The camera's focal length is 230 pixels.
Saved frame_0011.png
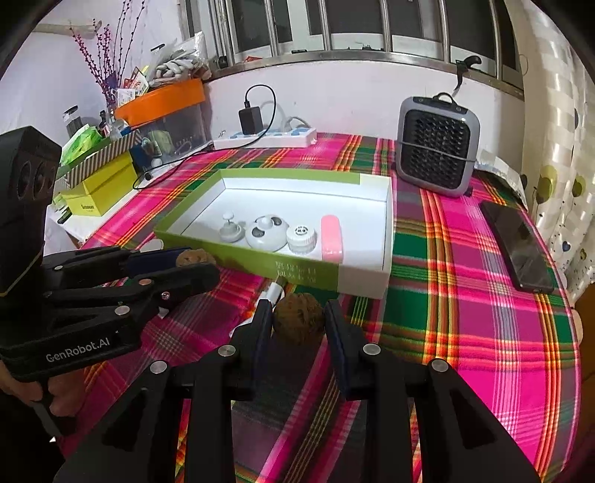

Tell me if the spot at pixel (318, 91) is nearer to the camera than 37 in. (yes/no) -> yes
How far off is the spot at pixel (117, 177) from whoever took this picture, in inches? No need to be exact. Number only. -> 16
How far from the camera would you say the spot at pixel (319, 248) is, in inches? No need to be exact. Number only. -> 9
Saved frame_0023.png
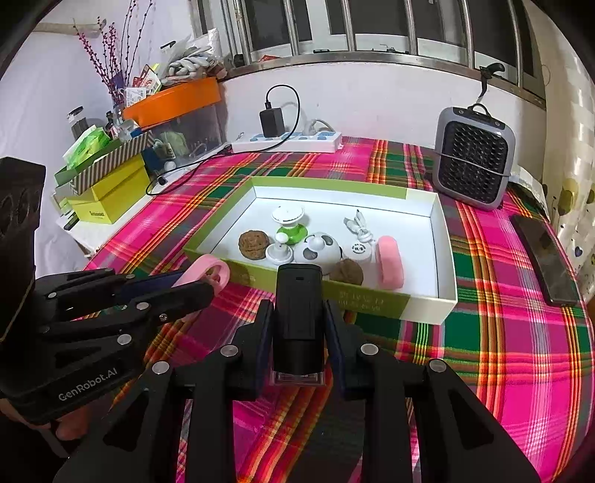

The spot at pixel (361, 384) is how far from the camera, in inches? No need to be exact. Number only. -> 3
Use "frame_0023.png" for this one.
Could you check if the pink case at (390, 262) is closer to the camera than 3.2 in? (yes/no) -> no
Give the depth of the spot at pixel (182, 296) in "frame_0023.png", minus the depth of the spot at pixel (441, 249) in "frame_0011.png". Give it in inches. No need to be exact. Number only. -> -3
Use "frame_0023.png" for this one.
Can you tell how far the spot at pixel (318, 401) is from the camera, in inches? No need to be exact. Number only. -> 5
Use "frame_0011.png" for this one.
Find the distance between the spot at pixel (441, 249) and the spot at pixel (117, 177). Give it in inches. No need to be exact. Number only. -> 25
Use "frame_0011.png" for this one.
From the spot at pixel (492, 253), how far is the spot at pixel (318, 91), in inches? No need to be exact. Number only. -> 20
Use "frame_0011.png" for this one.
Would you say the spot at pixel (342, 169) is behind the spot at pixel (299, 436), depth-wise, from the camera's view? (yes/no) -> yes
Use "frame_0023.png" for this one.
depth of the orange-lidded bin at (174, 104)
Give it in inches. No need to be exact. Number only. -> 16
